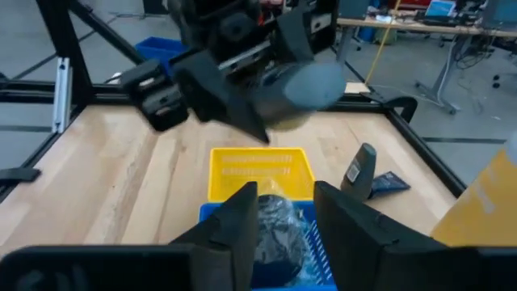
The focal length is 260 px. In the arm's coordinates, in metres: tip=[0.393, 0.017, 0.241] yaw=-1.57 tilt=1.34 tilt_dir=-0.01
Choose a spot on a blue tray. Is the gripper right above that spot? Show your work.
Blue tray: pixel (304, 205)
Where the gripper would land: below the image
Error right in the image: about 0.058 m
Error up in the image: about 0.160 m
Image right, in the arm's axes = (cos(yaw), sin(yaw)) = (cos(-1.57), sin(-1.57)) = (0.001, -1.000)
Image up, in the arm's axes = (-sin(yaw), cos(yaw)) = (1.000, 0.001)
Move = error right * image right + error up * image up = 0.058 * (0.001, -1.000) + 0.160 * (1.000, 0.001) = (0.160, -0.058) m
Goal = tip + move = (0.393, 0.017) + (0.160, -0.058) = (0.553, -0.041) m
Length of the move = sqrt(0.160^2 + (-0.058)^2) = 0.170 m
Lined up (within 0.02 m)? 0.170 >= 0.02, so no
